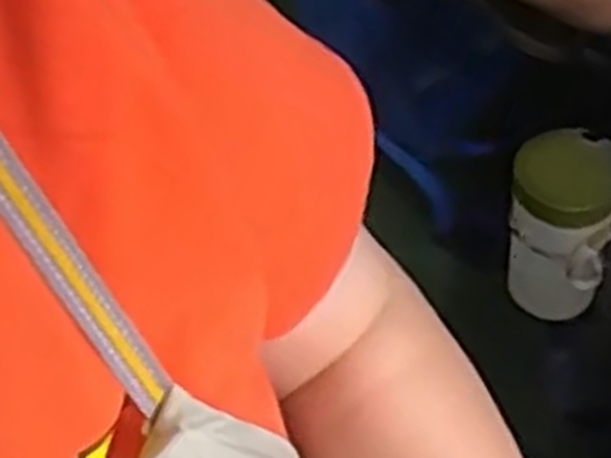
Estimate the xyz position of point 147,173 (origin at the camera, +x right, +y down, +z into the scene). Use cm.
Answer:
(-3.4, -1.2, 24.0)

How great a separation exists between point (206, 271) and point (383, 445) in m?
0.125

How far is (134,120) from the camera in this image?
0.764ft

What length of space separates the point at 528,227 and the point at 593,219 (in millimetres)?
53

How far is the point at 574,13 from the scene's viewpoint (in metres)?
0.868

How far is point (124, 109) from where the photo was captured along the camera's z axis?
230 mm

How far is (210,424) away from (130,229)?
53 millimetres

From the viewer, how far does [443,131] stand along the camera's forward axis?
1522mm

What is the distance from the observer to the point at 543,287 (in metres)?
0.800

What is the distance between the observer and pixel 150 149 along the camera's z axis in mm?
238

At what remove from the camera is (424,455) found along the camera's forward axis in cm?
35.3

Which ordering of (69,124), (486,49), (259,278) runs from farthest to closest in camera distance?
(486,49) > (259,278) > (69,124)

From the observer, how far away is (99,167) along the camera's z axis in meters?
0.231

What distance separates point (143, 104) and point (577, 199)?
0.534 meters

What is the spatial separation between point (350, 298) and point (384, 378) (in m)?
0.031

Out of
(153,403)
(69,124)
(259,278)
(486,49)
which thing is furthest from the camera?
(486,49)

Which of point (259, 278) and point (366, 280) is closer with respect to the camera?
point (259, 278)

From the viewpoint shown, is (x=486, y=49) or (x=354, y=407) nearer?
(x=354, y=407)

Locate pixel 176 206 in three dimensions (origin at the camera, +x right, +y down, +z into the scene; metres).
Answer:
(-0.029, -0.005, 0.248)

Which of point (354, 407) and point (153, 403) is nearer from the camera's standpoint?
point (153, 403)

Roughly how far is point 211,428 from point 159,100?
0.263 feet

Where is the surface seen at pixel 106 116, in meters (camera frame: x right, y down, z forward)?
(-0.041, -0.023, 0.228)

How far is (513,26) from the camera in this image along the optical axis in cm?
97.0
